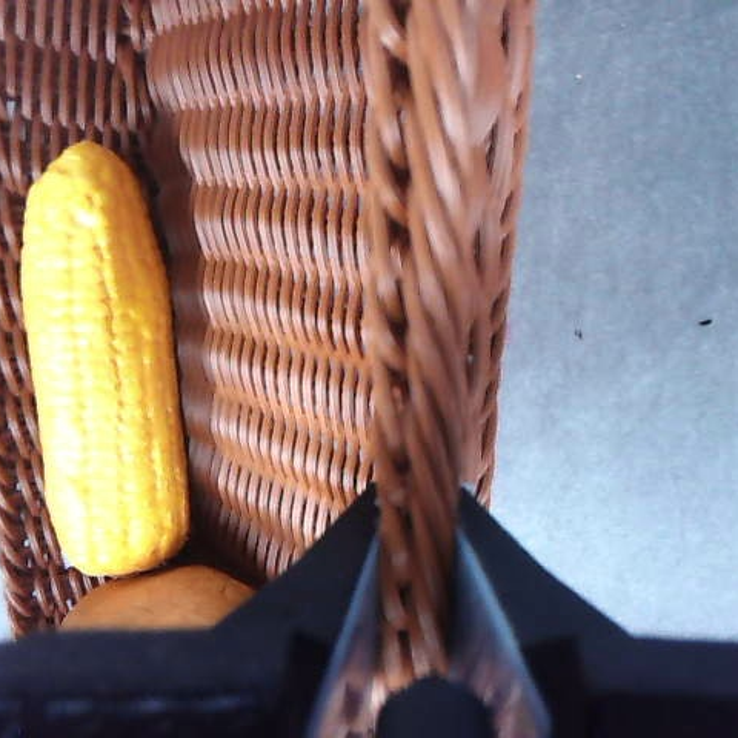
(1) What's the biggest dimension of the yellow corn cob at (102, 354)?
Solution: about 13.5 cm
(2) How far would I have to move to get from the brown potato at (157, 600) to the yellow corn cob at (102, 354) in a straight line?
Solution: about 7.8 cm
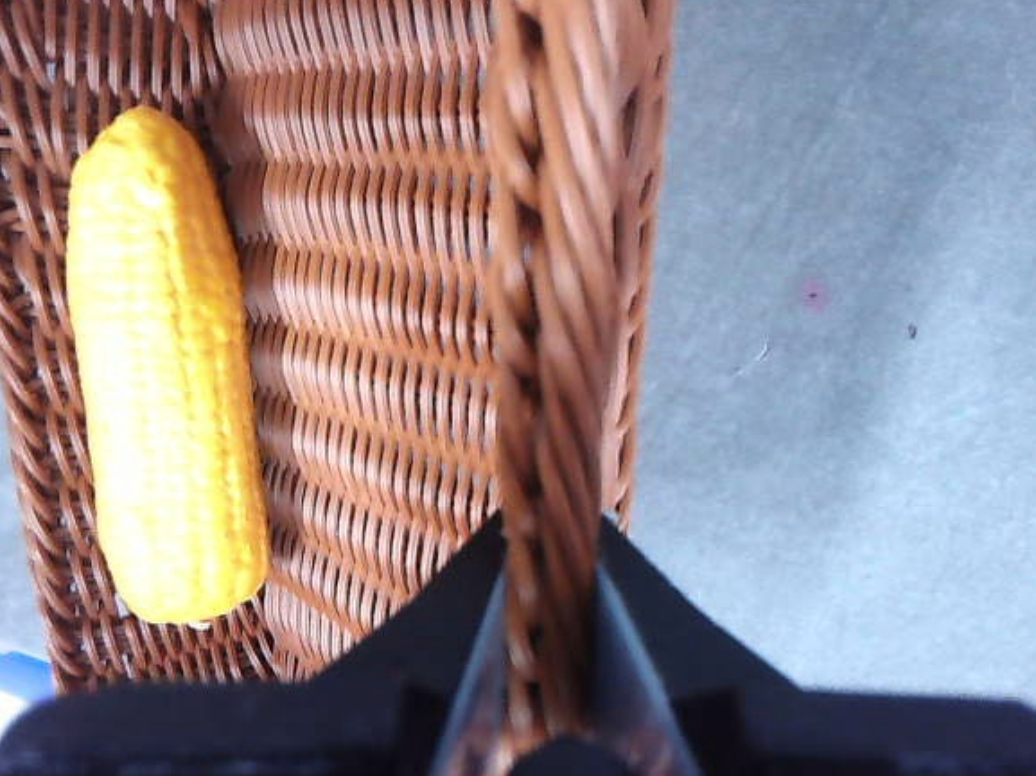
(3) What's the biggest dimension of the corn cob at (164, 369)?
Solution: about 14.1 cm
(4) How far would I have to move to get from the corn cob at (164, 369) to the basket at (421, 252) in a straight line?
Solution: about 7.9 cm
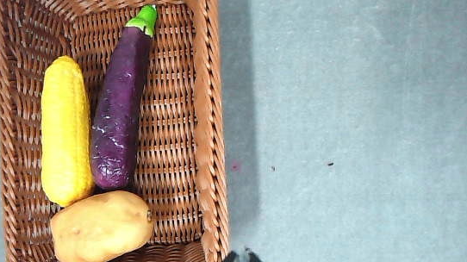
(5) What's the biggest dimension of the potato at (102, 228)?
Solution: about 8.5 cm
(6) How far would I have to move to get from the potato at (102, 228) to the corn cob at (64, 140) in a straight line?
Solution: about 8.2 cm
